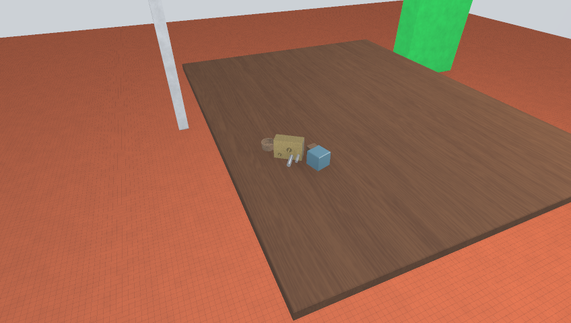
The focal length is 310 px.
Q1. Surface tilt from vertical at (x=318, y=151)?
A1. 90 degrees

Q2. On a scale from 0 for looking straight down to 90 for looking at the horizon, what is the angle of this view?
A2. 53 degrees

